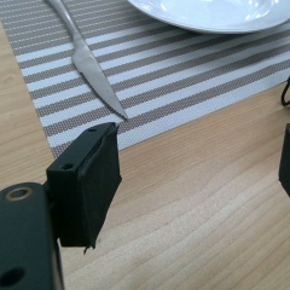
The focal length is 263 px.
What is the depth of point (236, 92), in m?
0.25
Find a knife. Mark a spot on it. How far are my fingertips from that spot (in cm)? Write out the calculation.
Where the fingertips would meet: at (206, 149), depth ≈ 11.2 cm
Knife: at (86, 59), depth ≈ 25.3 cm
Ahead = object depth − fingertip depth = 25.3 − 11.2 = 14.1 cm
Right of the fingertips ≈ -10.4 cm
Down from the fingertips ≈ -8.5 cm
Total distance = √(ahead² + right² + down²) = √(14.1² + (-10.4)² + (-8.5)²) = 19.5 cm
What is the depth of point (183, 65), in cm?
26.4
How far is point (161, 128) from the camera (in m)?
0.21
